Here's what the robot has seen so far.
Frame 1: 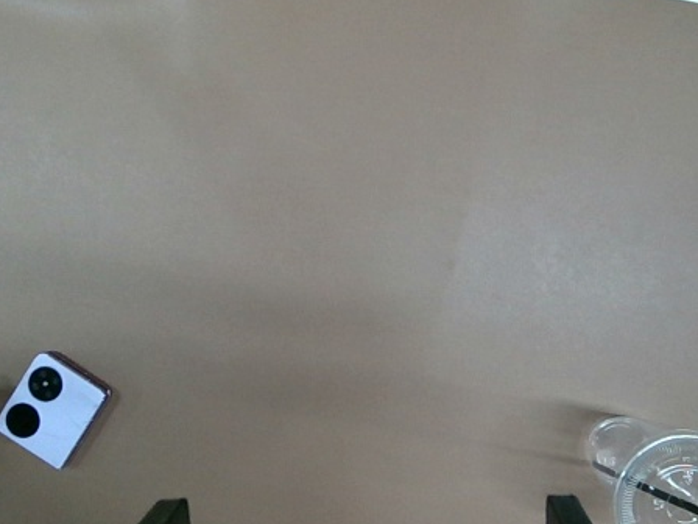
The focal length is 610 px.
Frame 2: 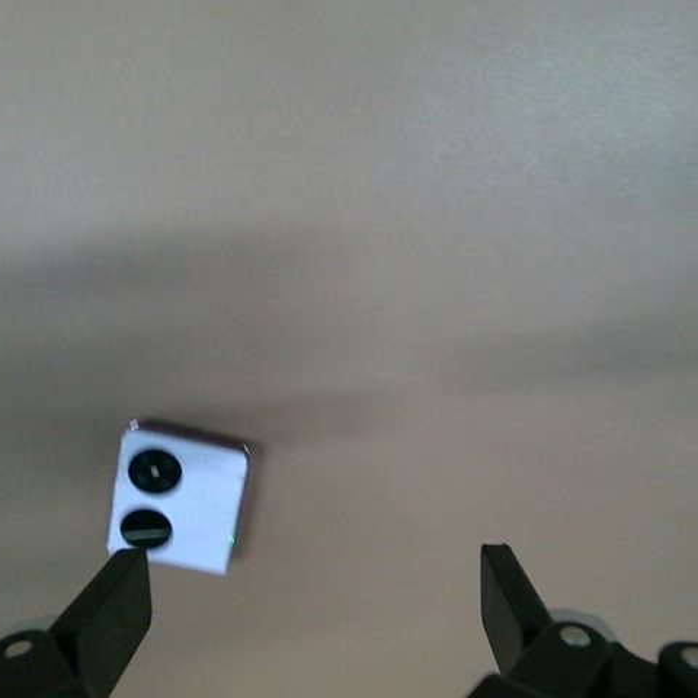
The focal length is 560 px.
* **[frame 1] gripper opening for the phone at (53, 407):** 77 mm
